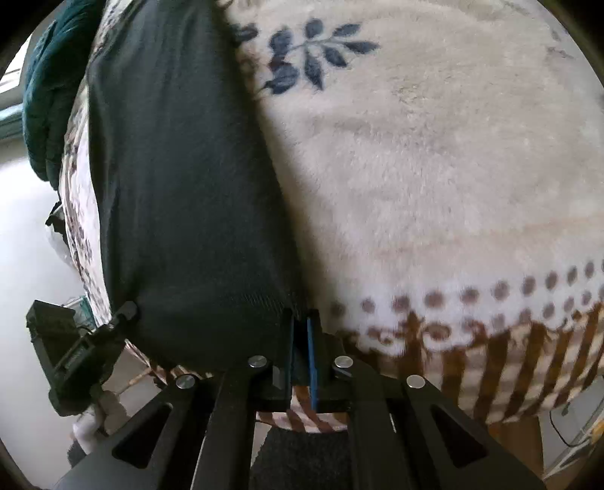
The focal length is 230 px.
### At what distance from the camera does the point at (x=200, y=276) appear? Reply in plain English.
In camera coordinates, the point at (x=200, y=276) has a depth of 15.9 cm.

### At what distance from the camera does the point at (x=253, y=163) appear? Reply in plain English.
In camera coordinates, the point at (x=253, y=163) has a depth of 12.3 cm.

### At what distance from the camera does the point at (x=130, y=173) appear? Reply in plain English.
In camera coordinates, the point at (x=130, y=173) has a depth of 17.7 cm.

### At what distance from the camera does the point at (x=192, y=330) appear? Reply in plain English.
In camera coordinates, the point at (x=192, y=330) has a depth of 17.3 cm.

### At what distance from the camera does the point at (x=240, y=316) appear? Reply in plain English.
In camera coordinates, the point at (x=240, y=316) has a depth of 15.1 cm.

